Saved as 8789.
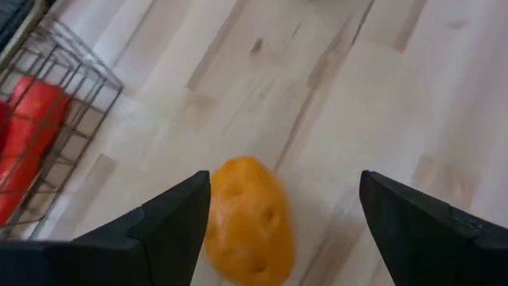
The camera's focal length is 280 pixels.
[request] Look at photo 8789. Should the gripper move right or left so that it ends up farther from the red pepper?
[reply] Right
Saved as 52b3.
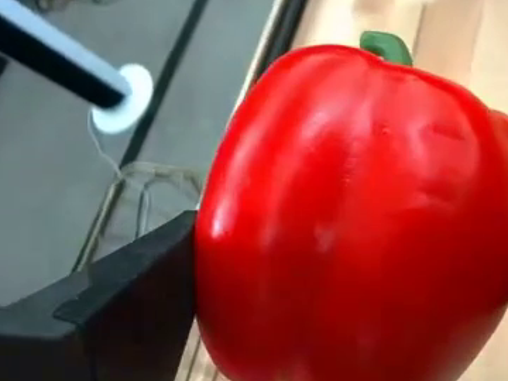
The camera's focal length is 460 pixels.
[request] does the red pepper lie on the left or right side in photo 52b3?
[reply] Right
